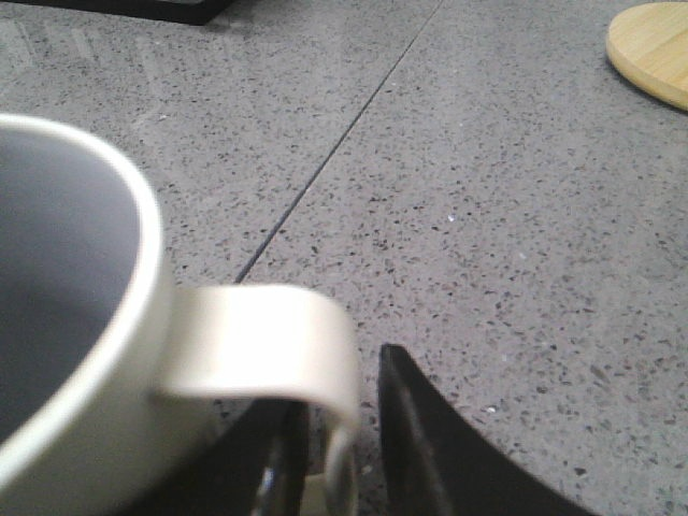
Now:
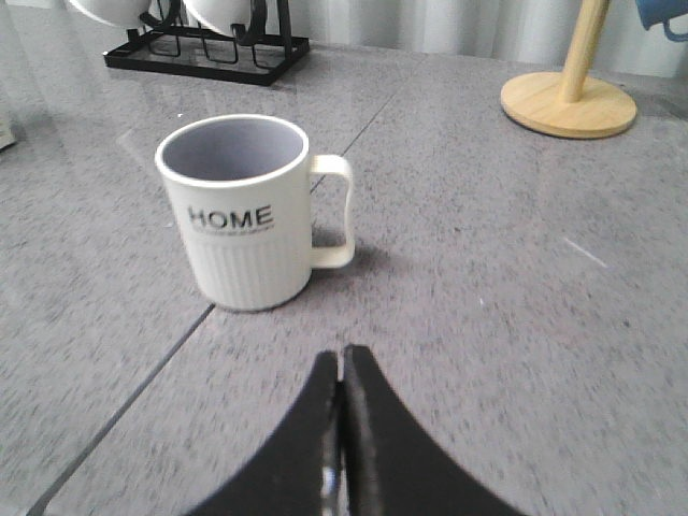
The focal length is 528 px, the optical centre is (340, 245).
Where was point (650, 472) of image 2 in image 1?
out of view
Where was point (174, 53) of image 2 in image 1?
out of view
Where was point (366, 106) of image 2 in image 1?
[367, 62]
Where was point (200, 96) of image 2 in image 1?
[85, 42]
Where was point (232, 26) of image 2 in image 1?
out of view
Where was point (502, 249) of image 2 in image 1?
out of view
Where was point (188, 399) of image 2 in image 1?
out of view
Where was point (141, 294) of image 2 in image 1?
out of view
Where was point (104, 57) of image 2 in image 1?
out of view
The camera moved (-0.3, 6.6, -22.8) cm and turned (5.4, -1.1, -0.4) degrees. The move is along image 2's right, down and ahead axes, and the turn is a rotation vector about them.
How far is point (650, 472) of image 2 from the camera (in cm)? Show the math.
In image 1: out of view, so can't triangulate
Depth by eye ≈ 24.3 cm
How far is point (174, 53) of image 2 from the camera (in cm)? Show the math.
In image 1: out of view, so can't triangulate
Depth by eye ≈ 68.5 cm
